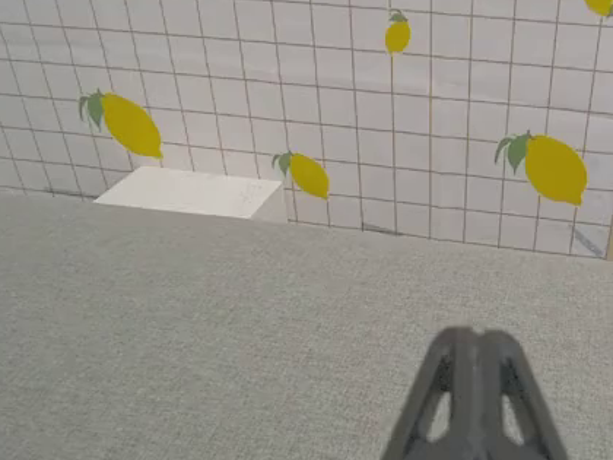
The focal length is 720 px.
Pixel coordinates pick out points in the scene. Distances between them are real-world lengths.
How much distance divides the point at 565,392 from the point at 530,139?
2.016 ft

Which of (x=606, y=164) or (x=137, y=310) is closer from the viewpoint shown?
(x=137, y=310)

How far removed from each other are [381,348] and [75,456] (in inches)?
5.37

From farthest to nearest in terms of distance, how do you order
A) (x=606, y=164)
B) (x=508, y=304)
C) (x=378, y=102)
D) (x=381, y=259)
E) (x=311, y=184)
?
(x=311, y=184)
(x=378, y=102)
(x=606, y=164)
(x=381, y=259)
(x=508, y=304)

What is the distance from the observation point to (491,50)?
83.6cm

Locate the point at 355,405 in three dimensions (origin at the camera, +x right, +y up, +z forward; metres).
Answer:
(0.022, -0.075, 0.307)

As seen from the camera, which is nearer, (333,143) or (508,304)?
(508,304)

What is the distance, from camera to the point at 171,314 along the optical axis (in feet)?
1.26

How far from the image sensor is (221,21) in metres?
0.95

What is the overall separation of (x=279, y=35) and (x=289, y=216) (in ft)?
0.82

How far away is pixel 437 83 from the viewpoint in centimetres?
88.0

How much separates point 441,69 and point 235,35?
0.26m

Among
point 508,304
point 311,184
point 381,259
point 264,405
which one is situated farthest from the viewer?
point 311,184

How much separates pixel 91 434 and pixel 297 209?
73.9 centimetres

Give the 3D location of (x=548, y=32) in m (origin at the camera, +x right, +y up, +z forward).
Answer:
(0.275, 0.225, 0.801)

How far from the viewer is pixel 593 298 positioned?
37.1 centimetres

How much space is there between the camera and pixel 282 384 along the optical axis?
12.78 inches

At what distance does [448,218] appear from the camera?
3.147 ft

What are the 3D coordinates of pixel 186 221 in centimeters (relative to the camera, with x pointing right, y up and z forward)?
(-7.3, 0.5, 48.7)

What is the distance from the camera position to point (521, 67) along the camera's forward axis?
0.83m

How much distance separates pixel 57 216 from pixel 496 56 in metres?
0.54

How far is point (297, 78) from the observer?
94.7cm

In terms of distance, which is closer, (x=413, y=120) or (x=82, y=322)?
(x=82, y=322)
